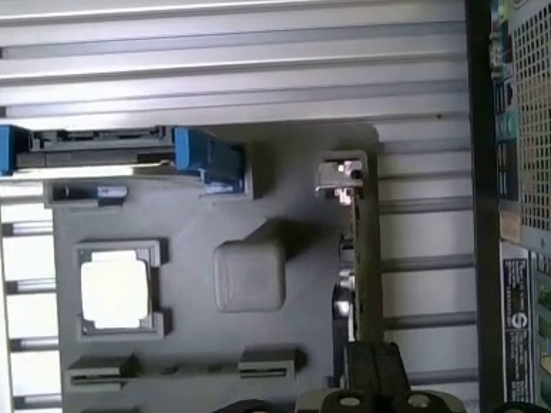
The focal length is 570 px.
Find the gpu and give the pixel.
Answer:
(362,252)

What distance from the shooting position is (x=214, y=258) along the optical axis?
0.243 metres

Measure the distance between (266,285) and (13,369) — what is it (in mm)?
253

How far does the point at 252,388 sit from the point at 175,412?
0.054 metres

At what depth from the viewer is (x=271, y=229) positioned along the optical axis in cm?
33.8

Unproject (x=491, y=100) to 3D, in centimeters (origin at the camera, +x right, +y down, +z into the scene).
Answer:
(13.7, -6.7, 34.2)

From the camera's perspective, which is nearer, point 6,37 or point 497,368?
point 497,368

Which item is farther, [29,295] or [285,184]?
[29,295]

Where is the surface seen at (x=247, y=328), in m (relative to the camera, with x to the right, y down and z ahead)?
(-0.018, 0.081, 0.381)

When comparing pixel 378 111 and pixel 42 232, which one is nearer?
pixel 378 111

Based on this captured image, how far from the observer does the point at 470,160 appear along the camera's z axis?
0.367m

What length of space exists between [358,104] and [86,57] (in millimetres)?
186

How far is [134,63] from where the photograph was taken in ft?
1.269

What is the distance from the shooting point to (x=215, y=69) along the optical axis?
38.2cm

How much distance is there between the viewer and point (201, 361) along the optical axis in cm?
38.4

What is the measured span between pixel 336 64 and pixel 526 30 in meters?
0.129

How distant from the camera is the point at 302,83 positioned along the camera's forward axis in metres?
0.376

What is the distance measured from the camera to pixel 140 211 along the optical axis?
1.254ft
